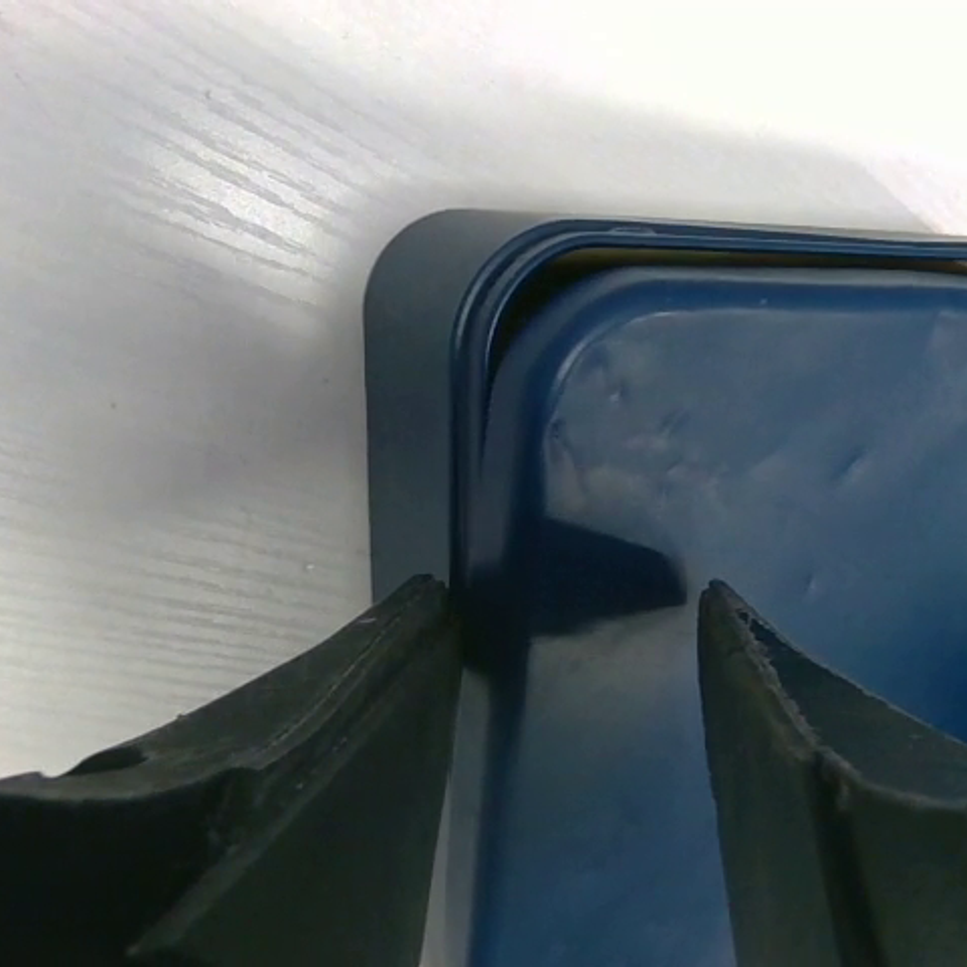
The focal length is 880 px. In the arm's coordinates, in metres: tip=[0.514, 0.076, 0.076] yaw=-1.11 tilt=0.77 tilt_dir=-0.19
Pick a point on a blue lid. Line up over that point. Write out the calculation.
Blue lid: at (865, 442)
Spot straight below the gripper: (571, 593)
Error right in the picture ≈ 0.055 m
Error up in the picture ≈ 0.023 m
Picture right, in the arm's axes = (cos(yaw), sin(yaw)) = (cos(-1.11), sin(-1.11)) = (0.445, -0.896)
Picture up, in the arm's axes = (-sin(yaw), cos(yaw)) = (0.896, 0.445)
Move = error right × picture right + error up × picture up = 0.055 × (0.445, -0.896) + 0.023 × (0.896, 0.445) = (0.045, -0.039) m
New position = tip + move = (0.514, 0.076) + (0.045, -0.039) = (0.559, 0.037) m
Distance to move = √(0.045² + (-0.039)²) = 0.060 m
Lined up before the move (within 0.02 m)? 0.060 ≥ 0.02, so no
